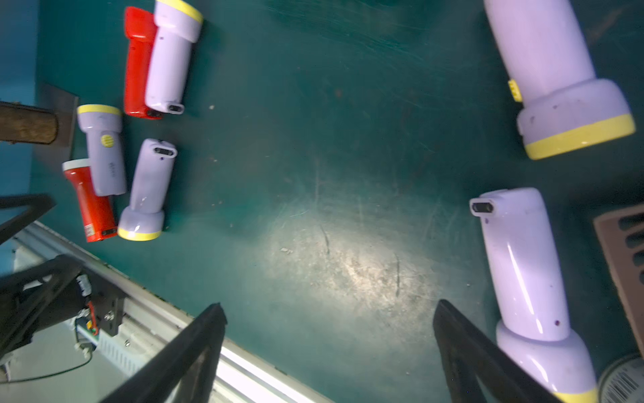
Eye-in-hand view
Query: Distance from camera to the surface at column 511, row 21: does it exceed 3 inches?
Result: Yes.
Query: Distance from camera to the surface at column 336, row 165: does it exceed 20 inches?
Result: No.
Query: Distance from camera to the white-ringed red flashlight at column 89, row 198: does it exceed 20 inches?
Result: No.
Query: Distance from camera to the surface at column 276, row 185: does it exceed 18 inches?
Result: No.
